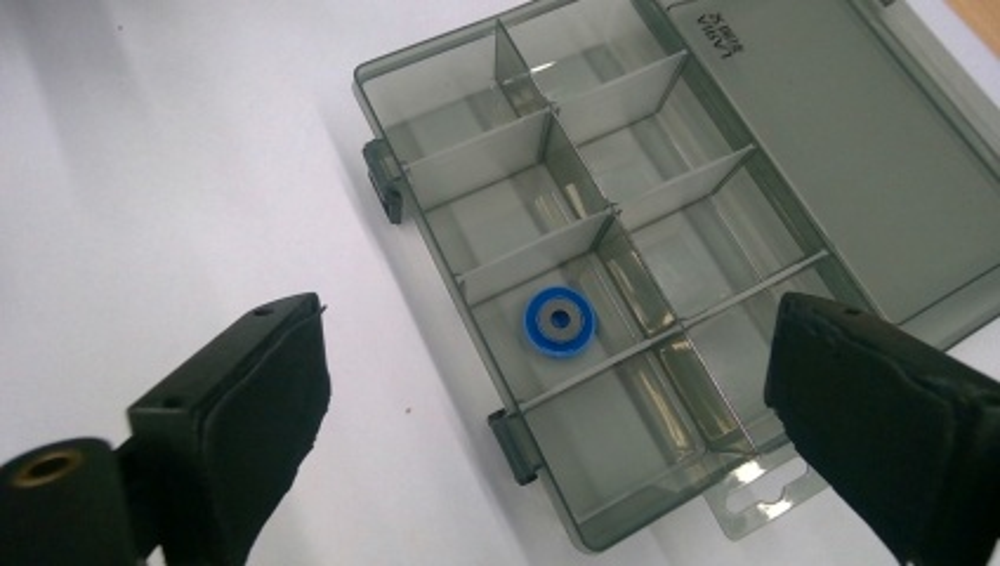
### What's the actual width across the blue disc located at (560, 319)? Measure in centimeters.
2.9 centimeters

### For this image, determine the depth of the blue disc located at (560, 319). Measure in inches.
8.4 inches

